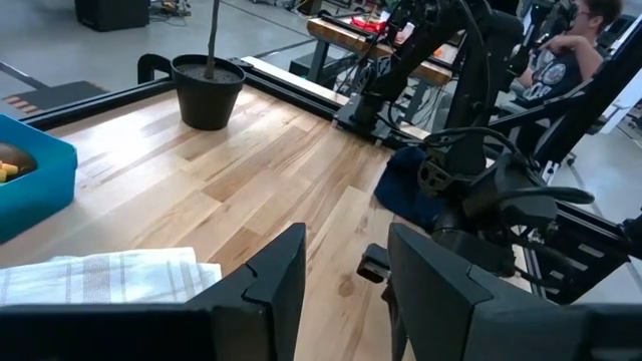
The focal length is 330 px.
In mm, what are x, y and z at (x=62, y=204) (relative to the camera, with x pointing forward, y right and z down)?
(363, -294, 23)

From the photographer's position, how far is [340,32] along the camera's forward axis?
1.695 m

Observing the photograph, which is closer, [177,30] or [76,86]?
[76,86]

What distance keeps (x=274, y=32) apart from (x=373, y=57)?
135.69 inches

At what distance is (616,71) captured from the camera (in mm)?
523

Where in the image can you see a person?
(572, 40)

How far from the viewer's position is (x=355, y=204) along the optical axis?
1.742ft

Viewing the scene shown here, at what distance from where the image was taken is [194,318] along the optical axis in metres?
0.035

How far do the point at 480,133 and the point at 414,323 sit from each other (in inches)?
14.45

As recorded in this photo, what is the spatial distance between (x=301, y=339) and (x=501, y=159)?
278mm

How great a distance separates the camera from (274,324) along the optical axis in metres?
0.062

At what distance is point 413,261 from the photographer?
0.085 meters

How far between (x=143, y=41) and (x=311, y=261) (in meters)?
3.664

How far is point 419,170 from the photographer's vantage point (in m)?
0.440

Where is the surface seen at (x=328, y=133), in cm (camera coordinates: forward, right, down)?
(70.3, 1.2, -10.7)

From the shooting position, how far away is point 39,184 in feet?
1.055

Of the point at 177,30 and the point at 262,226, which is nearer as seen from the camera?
the point at 262,226

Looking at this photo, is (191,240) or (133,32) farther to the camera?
(133,32)
